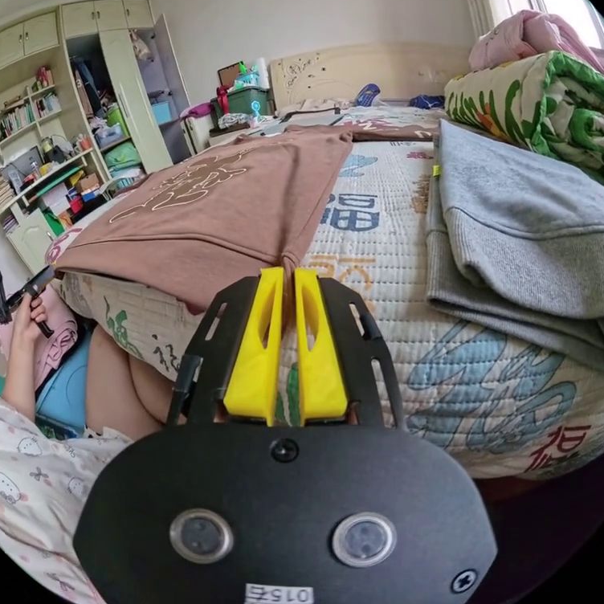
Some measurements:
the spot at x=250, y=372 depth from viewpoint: 7.1 cm
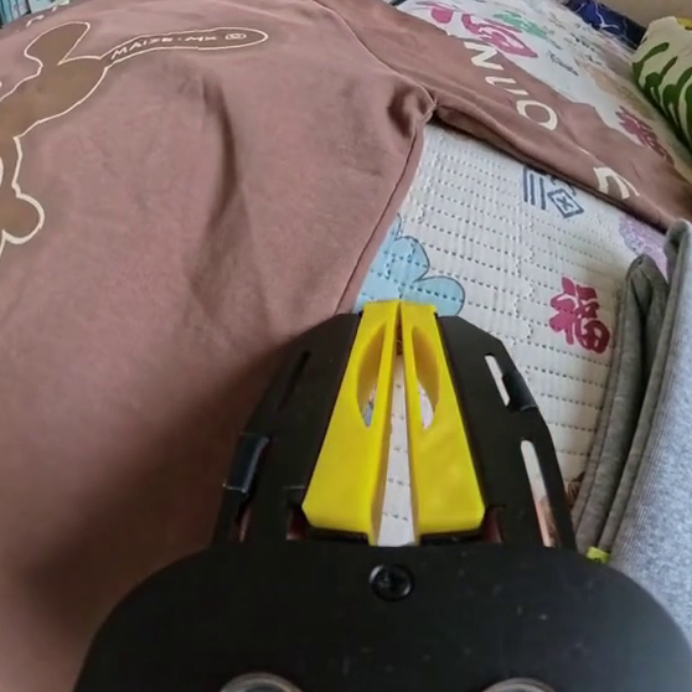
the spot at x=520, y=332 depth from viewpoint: 22.2 cm
